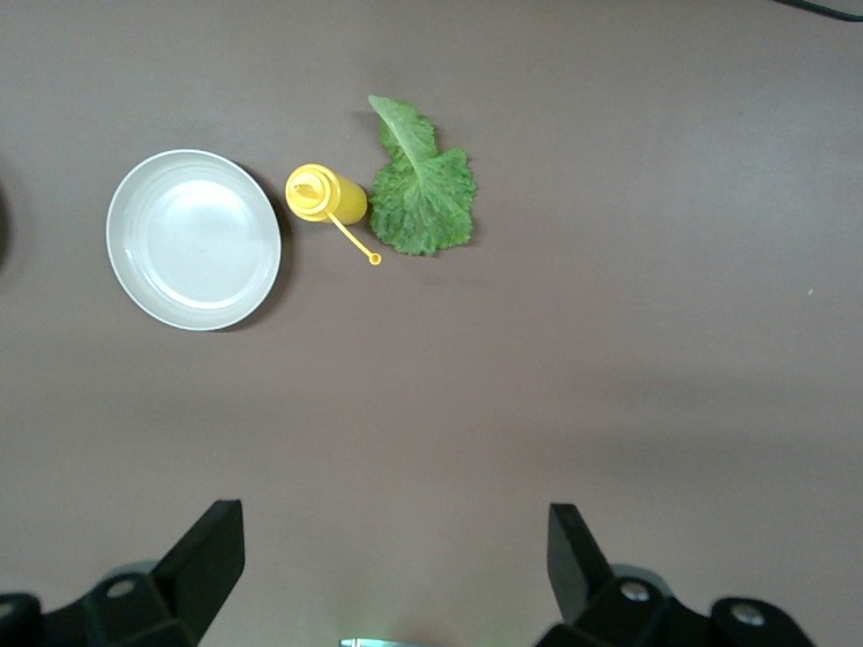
How far must I push the gripper forward so the fingertips line up with the leaf?
Answer:
~0.411 metres.
How far must I push the gripper forward so the fingertips line up with the yellow squeeze bottle?
Answer:
~0.288 metres.
Give the lateral move that would center the gripper on the leaf.
Answer:
Right: 0.003 metres.
In the wrist-mounted camera's picture, how far above or below the tool's aim does the yellow squeeze bottle appear?
Answer:
Up: 0.135 metres.
For alignment with the yellow squeeze bottle, is a rightward move of the end effector required?
Answer:
No.
